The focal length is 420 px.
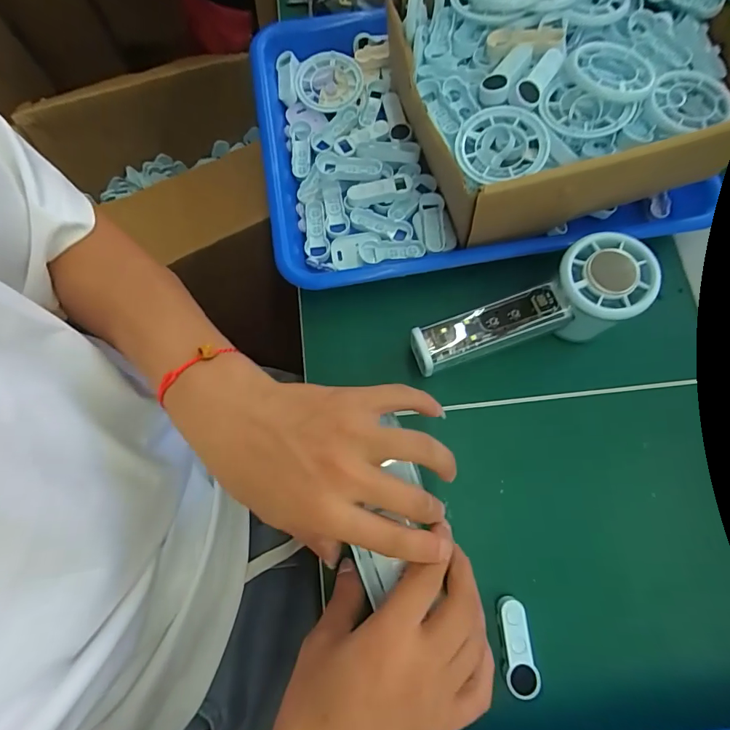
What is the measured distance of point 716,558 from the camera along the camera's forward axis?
263mm

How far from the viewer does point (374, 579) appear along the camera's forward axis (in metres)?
0.24

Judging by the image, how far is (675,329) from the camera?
30.4 cm

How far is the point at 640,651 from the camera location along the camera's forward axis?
25.7 cm

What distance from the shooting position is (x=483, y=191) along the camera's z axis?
25.0 cm

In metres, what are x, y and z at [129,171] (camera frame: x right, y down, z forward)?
(-0.409, -0.336, 0.725)

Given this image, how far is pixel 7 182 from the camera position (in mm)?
223

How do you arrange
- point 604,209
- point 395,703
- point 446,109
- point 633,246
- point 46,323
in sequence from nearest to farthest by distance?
point 395,703 → point 46,323 → point 633,246 → point 446,109 → point 604,209

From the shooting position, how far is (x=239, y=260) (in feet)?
1.75

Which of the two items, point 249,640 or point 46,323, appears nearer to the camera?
point 46,323

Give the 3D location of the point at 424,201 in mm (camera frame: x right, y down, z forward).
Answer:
(46, -129, 327)

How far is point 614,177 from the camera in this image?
0.26 m

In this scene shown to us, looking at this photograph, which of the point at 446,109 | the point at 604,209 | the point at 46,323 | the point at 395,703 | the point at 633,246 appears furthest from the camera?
the point at 604,209

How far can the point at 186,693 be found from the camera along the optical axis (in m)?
0.30

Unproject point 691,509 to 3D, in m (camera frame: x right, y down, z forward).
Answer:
(0.216, 0.095, 0.275)

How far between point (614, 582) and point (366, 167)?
0.34 meters

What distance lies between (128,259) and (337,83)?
0.24m

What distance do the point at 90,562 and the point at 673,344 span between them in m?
0.39

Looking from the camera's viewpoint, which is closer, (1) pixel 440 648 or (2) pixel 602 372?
(1) pixel 440 648

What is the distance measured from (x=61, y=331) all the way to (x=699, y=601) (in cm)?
40.7

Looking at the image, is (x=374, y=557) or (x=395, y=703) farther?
(x=374, y=557)

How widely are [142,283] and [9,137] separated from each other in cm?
10.2

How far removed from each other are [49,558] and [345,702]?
0.493ft
